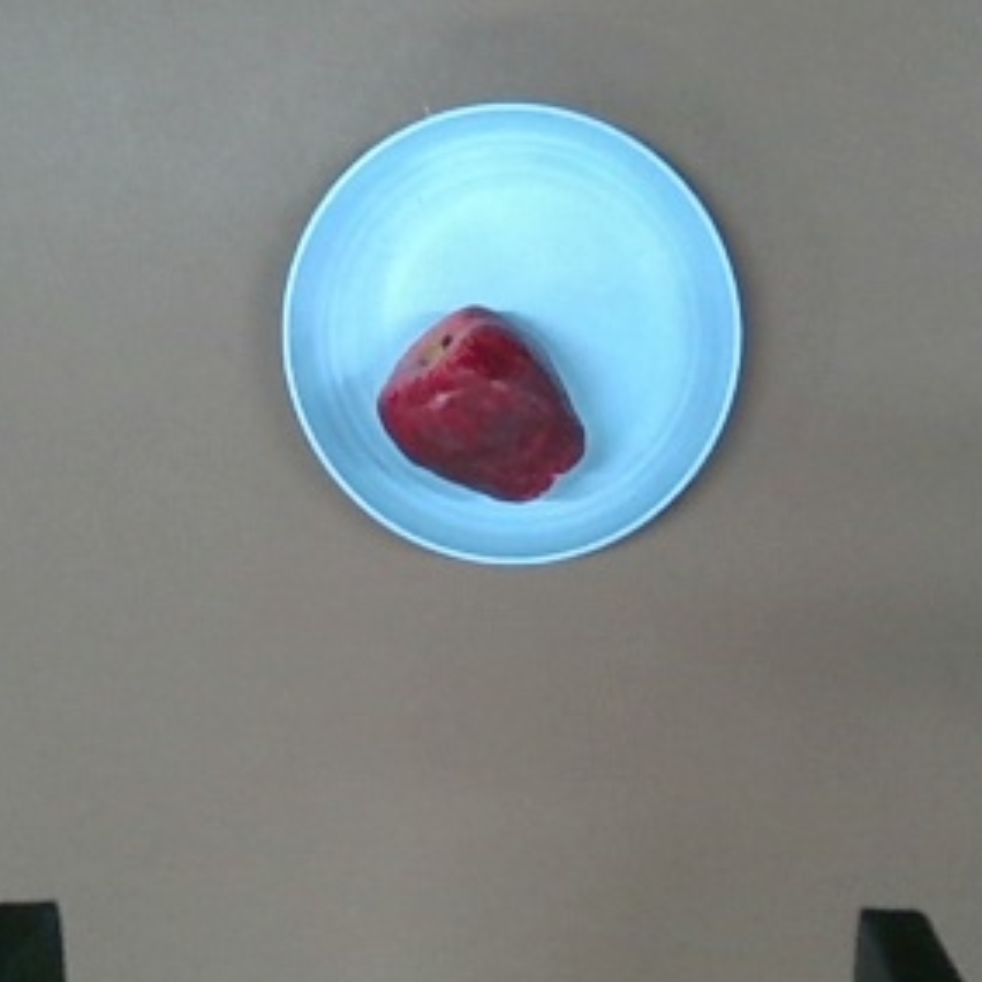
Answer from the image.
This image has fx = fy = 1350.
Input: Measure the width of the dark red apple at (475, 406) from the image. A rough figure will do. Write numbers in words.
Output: eight centimetres
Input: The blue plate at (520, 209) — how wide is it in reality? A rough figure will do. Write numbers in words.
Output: twenty centimetres
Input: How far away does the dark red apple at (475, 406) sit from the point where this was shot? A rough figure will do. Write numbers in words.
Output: fifty-four centimetres
